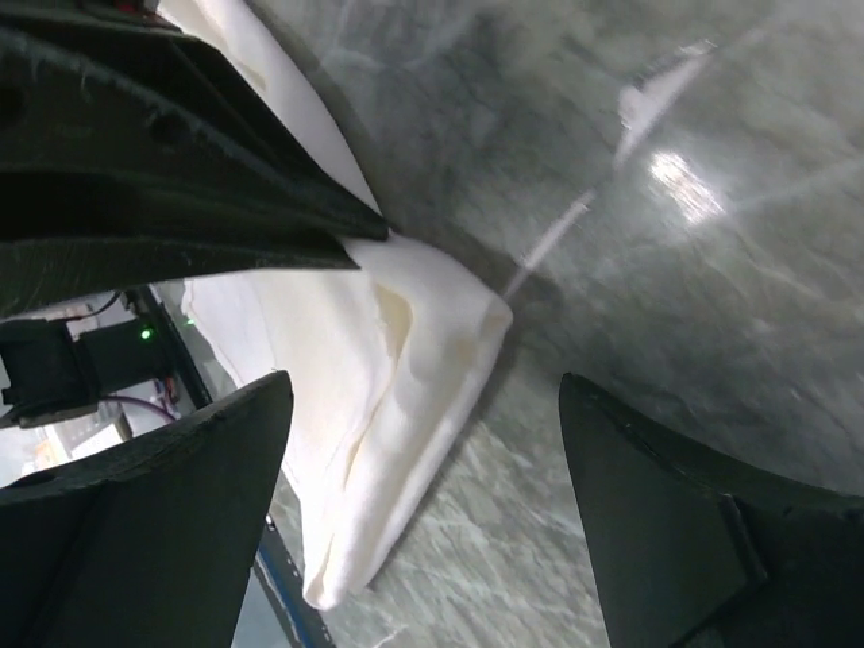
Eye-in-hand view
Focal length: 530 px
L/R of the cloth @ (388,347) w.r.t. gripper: left
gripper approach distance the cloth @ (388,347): 3.6 centimeters
